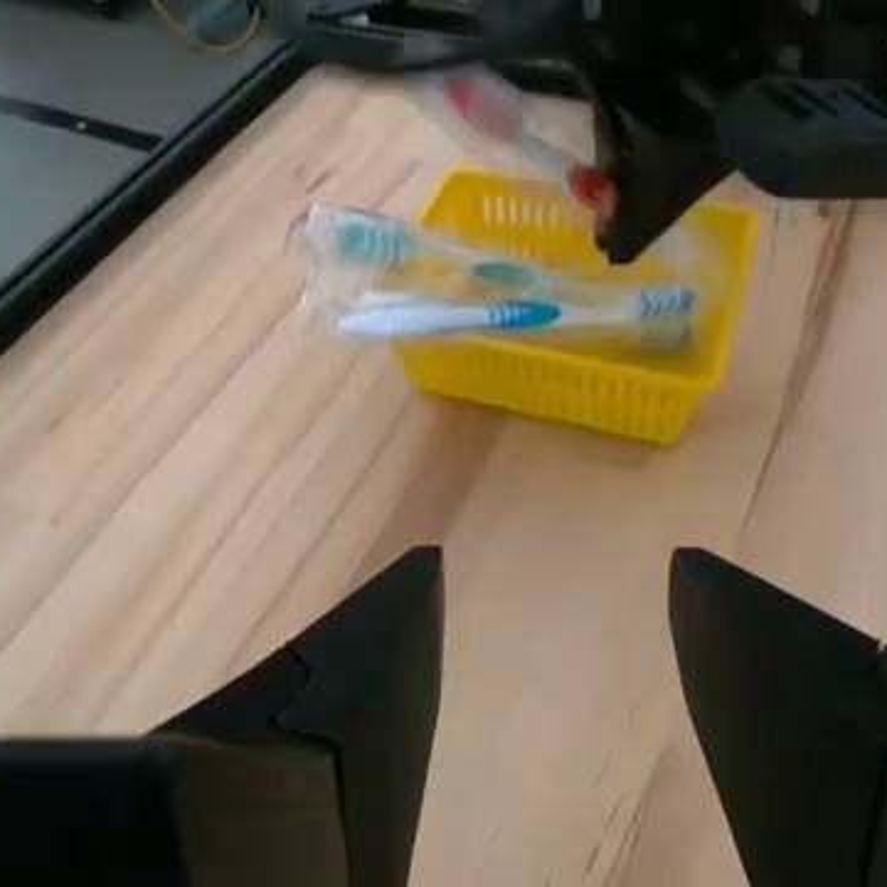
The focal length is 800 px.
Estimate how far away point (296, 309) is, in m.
0.424
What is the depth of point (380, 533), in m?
0.337
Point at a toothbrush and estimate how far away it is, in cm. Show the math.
Location: (392, 316)
Edge pixels: (348, 314), (690, 311)
Span in the image = √((690 - 348)² + (314 - 311)²) = 342 px
Actual span ≈ 14.5 cm
Depth = focal length × actual span / span in the image = 800 × 14.5 / 342 = 33.9 cm
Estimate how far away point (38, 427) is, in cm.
38.9
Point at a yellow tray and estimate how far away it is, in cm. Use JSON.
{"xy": [617, 390], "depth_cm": 32.7}
